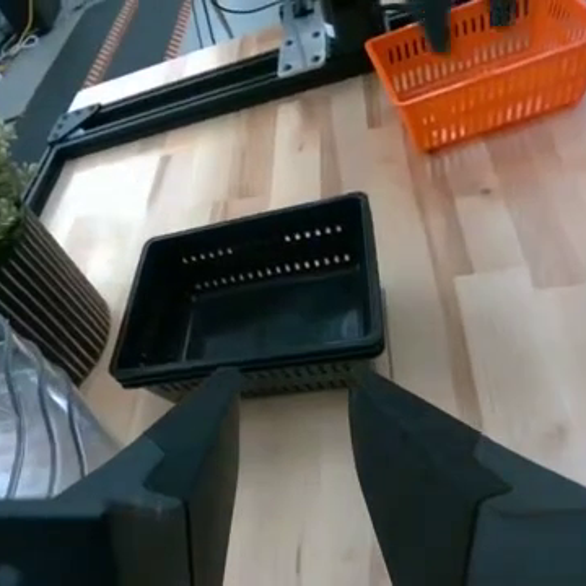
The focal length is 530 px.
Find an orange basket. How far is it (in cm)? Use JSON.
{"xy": [511, 74], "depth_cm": 37.2}
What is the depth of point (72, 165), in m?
0.642
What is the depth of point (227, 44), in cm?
67.3
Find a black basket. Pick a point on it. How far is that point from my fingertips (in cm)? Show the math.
Where the fingertips would meet: at (296, 391), depth ≈ 11.0 cm
Black basket: at (254, 292), depth ≈ 39.4 cm
Ahead = object depth - fingertip depth = 39.4 - 11.0 = 28.4 cm
Right of the fingertips ≈ -0.5 cm
Down from the fingertips ≈ -2.4 cm
Straight-line distance = √(ahead² + right² + down²) = √(28.4² + (-0.5)² + (-2.4)²) = 28.5 cm
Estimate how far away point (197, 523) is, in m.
0.061
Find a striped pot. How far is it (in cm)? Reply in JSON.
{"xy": [34, 290], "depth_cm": 34.8}
